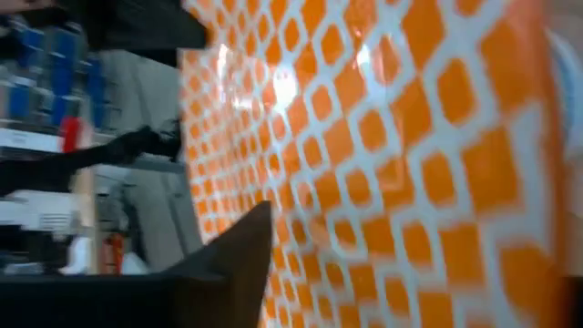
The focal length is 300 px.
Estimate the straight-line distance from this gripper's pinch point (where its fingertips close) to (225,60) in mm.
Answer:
100

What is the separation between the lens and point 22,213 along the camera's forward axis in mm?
1445

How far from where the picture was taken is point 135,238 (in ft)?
9.670

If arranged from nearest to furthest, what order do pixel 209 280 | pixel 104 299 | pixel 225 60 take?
pixel 104 299
pixel 209 280
pixel 225 60

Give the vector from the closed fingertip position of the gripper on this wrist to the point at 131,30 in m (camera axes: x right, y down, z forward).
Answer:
(-0.113, -0.103, 0.073)

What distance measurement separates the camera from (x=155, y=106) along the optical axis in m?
2.931

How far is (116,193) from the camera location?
10.406 ft

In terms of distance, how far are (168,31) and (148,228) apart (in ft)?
10.325

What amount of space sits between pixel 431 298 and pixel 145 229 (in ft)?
10.903

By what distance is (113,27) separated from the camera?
0.179 m

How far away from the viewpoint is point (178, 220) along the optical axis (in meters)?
2.484

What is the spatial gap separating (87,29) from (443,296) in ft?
0.706

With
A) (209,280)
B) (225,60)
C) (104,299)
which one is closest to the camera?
(104,299)

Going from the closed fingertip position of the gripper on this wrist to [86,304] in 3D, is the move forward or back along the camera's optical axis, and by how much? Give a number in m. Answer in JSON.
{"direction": "back", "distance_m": 0.074}

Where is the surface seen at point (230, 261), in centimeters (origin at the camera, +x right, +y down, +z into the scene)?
(-1.4, 2.1, 6.4)

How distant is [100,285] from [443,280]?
63 mm

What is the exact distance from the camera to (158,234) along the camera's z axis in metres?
2.710

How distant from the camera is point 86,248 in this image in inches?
51.12

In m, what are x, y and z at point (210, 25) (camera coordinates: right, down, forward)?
(-0.048, -0.078, 0.164)

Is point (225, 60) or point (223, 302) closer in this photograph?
point (223, 302)

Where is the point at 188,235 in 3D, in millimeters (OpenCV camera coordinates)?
(-853, 551, 2315)

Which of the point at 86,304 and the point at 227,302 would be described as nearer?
the point at 86,304

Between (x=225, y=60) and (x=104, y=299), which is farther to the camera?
(x=225, y=60)

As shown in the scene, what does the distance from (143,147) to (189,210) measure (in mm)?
1708

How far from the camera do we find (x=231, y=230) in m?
0.079

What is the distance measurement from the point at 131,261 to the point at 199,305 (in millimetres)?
1167
